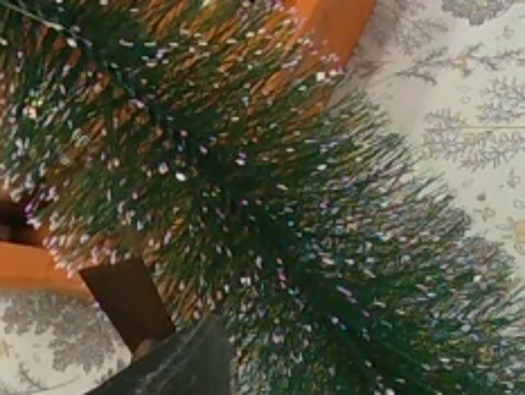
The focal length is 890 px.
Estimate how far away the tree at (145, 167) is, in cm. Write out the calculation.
True size ≈ 9.0 cm
Edge pixels: (56, 255), (296, 20)
Size in the image = √((296 - 56)² + (255 - 20)²) = 336 px
Depth = focal length × true size / size in the image = 890 × 9.0 / 336 = 23.8 cm
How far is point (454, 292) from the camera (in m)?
0.269
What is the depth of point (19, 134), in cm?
21.8
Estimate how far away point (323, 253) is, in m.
0.245
